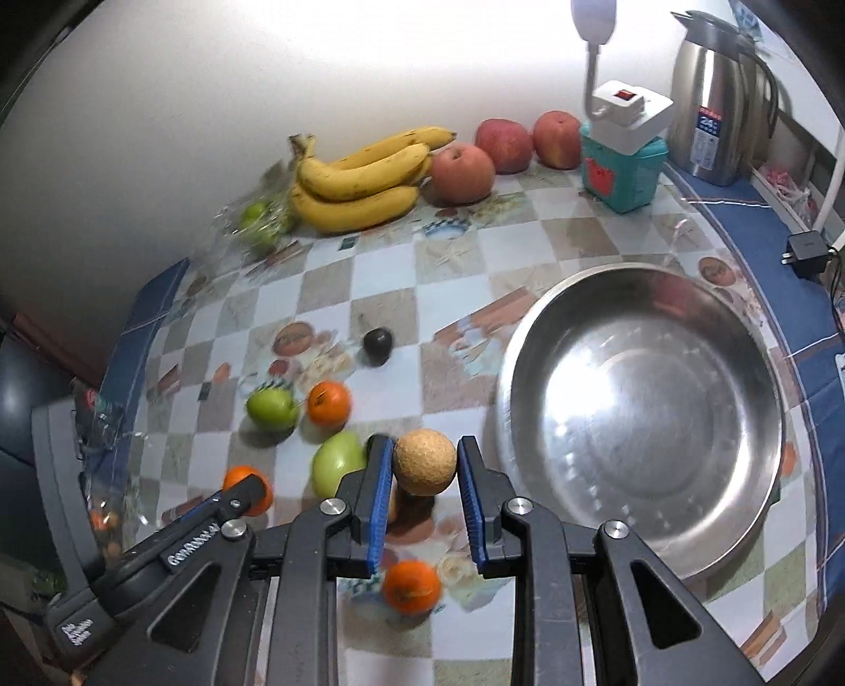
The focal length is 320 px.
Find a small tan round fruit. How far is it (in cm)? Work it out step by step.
Pixel: (423, 456)
Edge pixels: (424, 428), (424, 495)
Apparent size = 495 − 428 = 67 px
Actual size ≈ 2.5 cm
Distance from the camera = focal length × actual size ÷ apparent size = 320 × 2.5 ÷ 67 = 11.9 cm
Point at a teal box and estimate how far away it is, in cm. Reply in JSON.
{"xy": [623, 182], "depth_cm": 24.2}
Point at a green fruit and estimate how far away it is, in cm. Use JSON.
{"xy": [338, 456], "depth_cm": 20.7}
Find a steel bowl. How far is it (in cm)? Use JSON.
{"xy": [640, 408], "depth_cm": 19.5}
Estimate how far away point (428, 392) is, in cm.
24.7
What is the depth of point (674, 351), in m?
0.202
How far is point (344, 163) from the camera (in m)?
0.342
